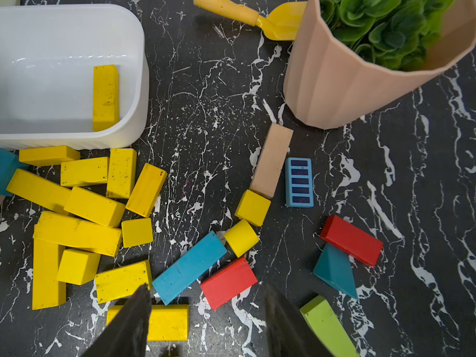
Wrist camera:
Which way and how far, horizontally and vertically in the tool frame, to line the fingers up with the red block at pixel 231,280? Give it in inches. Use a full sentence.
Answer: The sideways and vertical offset from the gripper's axis to the red block at pixel 231,280 is 1.0 in to the right and 4.3 in down.
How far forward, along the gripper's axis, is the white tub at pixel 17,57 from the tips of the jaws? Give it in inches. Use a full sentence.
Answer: Projected onto the approach axis, the distance from the fingertips to the white tub at pixel 17,57 comes to 10.5 in.
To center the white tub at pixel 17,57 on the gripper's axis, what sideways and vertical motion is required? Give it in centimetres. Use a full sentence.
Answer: Aligning the claw with the white tub at pixel 17,57 in the gripper's frame takes 27.8 cm to the left and 10.8 cm up.
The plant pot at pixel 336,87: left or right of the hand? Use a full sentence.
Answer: To bring the tool in line with the plant pot at pixel 336,87, nudge it right.
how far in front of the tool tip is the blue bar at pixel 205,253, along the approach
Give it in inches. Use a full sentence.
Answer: The fingertips would come level with the blue bar at pixel 205,253 after a forward move of 4.4 in.
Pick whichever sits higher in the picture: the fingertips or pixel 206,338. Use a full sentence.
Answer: The fingertips are higher in the picture.
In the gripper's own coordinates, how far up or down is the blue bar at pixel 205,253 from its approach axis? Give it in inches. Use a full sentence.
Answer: The TCP, moving up or down in the gripper frame to center on the blue bar at pixel 205,253, needs to go 3.4 in down.
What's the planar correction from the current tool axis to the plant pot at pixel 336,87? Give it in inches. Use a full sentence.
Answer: Aligning the claw with the plant pot at pixel 336,87 in gripper coordinates takes 4.7 in to the right and 3.0 in up.
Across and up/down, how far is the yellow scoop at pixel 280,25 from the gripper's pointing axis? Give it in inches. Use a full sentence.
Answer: The sideways and vertical offset from the gripper's axis to the yellow scoop at pixel 280,25 is 4.2 in to the right and 5.9 in up.
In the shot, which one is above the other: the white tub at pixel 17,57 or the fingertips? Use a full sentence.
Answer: In the shot, the white tub at pixel 17,57 is above the fingertips.
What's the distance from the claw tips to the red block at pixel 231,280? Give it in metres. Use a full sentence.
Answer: The separation between the fingertips and the red block at pixel 231,280 measures 0.146 m.
